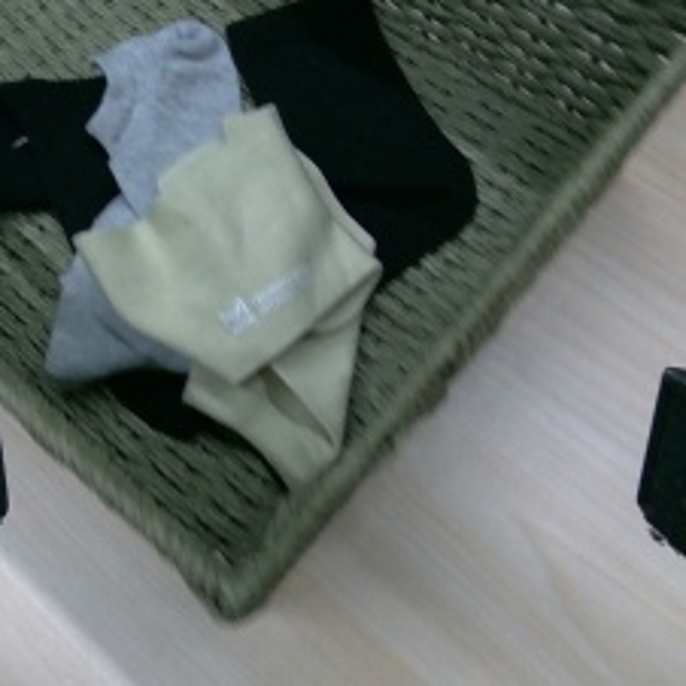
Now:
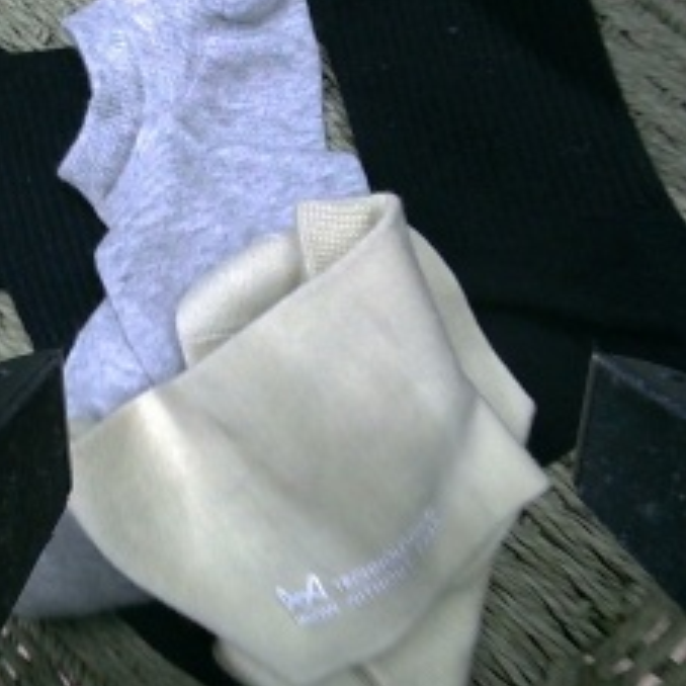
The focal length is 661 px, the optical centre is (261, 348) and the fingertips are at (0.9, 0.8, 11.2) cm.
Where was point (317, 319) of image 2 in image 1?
[233, 160]
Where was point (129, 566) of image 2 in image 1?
[129, 311]
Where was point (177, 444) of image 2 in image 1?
[157, 242]
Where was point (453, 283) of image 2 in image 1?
[318, 169]
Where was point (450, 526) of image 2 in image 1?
[322, 280]
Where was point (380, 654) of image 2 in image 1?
[284, 352]
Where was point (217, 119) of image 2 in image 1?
[179, 105]
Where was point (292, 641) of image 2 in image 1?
[229, 348]
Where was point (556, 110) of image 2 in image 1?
[374, 95]
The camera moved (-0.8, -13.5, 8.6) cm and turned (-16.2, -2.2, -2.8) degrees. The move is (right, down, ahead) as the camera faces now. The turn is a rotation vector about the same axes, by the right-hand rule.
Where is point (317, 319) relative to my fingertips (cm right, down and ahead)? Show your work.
Same point in image 1: (233, 160)
Lens distortion: small
Without the rotation = (233, 160) rotated by (16.2, 2.2, 2.8) degrees = (272, -67)
Shift in y = -67 - 319 = -386 px
Pixels from centre = -67 - 348 = -415 px
Depth = (focal length × move down - pixels from centre × move ahead) / shift = (661 × (-13.5) - (-415) × 8.6) / (-386) = (-8923.5 - (-3569)) / (-386) = -5354.5 / (-386) = 13.9 cm
Right of the camera = (x - centre x) × depth / focal length = (317 - 261) × 13.9 / 661 = 1.2 cm
Down from the camera = (y - centre y) × depth / focal length = (319 - 348) × 13.9 / 661 = -0.6 cm
Offset = (right, down, depth) - fingertips = (1.2, -0.6, 13.9) - (0.9, 0.8, 11.2) = (0.3, -1.4, 2.7) cm
Is that point where the fingertips would close? no
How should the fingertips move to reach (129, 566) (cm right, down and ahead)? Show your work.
Same point in image 1: (129, 311)
Lens distortion: small
Without the rotation = (129, 311) rotated by (16.2, 2.2, 2.8) degrees = (155, 110)
Shift in y = 110 - 566 = -456 px
Pixels from centre = 110 - 348 = -238 px
Depth = (focal length × move down - pixels from centre × move ahead) / shift = (661 × (-13.5) - (-238) × 8.6) / (-456) = (-8923.5 - (-2046.8)) / (-456) = -6876.7 / (-456) = 15.1 cm
Right of the camera = (x - centre x) × depth / focal length = (129 - 261) × 15.1 / 661 = -3.0 cm
Down from the camera = (y - centre y) × depth / focal length = (566 - 348) × 15.1 / 661 = 5.0 cm
Offset = (right, down, depth) - fingertips = (-3.0, 5.0, 15.1) - (0.9, 0.8, 11.2) = (-3.9, 4.2, 3.9) cm
Is that point where the fingertips would close? no
